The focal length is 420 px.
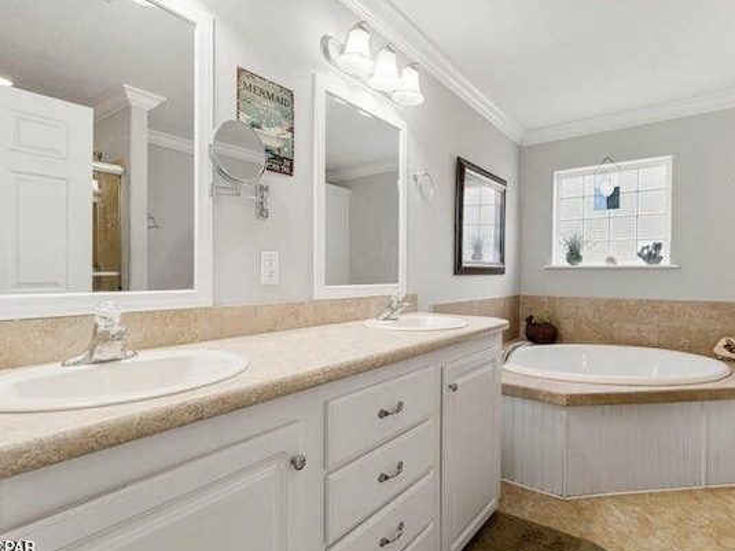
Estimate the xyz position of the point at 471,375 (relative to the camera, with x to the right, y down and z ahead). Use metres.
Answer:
(0.41, 0.39, 1.62)

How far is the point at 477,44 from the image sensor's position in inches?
90.9

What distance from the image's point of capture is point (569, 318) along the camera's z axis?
349 cm

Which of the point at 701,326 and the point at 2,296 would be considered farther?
the point at 701,326

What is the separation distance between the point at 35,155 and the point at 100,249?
254mm

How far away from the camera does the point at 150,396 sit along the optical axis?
692 millimetres

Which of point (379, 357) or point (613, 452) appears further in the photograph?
point (613, 452)

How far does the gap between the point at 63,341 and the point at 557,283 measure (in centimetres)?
349

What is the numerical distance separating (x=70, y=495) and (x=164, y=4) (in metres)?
1.29

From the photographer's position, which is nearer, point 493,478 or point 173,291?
point 173,291

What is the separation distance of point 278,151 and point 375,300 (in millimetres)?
827

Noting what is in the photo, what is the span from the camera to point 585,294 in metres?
3.42

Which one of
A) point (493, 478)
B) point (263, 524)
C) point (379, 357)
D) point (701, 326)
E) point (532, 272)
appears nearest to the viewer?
point (263, 524)

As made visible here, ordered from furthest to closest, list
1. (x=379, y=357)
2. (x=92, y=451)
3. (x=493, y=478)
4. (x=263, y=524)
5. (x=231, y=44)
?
(x=493, y=478)
(x=231, y=44)
(x=379, y=357)
(x=263, y=524)
(x=92, y=451)

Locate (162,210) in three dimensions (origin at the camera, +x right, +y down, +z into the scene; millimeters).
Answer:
(-610, -192, 1261)

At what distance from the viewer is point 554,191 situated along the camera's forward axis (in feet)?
11.9

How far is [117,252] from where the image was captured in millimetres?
1150

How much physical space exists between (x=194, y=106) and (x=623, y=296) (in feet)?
10.8

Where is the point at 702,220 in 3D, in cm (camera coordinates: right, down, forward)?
(242, -39, 298)

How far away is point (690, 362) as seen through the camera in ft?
9.10

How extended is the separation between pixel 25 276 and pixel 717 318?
3790 mm

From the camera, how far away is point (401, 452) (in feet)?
4.04

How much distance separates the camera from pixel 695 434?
2.15 meters
